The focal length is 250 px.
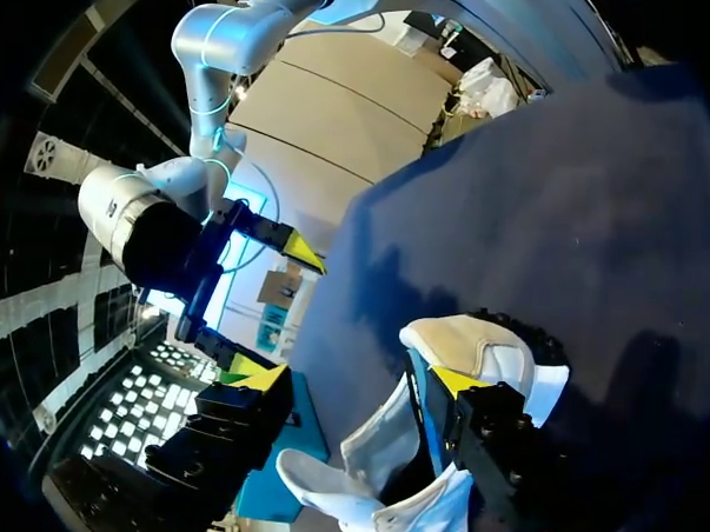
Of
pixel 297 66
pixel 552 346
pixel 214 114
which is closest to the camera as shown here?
pixel 552 346

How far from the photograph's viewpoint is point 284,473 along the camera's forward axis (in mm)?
104

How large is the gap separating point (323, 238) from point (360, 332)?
1780 millimetres

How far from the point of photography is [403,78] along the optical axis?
6.894 ft

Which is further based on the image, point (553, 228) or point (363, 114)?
point (363, 114)

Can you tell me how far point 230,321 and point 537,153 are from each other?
6.727 ft

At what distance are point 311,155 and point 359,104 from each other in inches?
28.88

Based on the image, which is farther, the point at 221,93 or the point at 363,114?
the point at 363,114

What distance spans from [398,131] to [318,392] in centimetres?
240.4

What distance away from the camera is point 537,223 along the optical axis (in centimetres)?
19.4

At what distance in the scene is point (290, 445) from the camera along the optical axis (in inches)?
13.87

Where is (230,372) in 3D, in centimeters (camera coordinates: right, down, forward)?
(-9.9, 8.3, 16.6)

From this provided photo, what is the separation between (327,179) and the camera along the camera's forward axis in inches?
82.82

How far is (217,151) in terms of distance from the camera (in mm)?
520

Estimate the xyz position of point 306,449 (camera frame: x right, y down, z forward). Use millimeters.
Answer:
(-91, 333, 360)

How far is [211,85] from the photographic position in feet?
1.11

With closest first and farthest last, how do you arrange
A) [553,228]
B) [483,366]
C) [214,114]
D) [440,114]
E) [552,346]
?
[483,366], [552,346], [553,228], [214,114], [440,114]

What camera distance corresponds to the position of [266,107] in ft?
5.96

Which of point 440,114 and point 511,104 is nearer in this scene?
point 511,104

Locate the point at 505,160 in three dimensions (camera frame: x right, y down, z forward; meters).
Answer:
(0.195, -0.140, 0.261)

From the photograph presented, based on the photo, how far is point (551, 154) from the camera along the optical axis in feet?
0.62

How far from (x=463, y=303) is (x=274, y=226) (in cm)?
20.8

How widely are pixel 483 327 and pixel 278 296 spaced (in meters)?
1.79
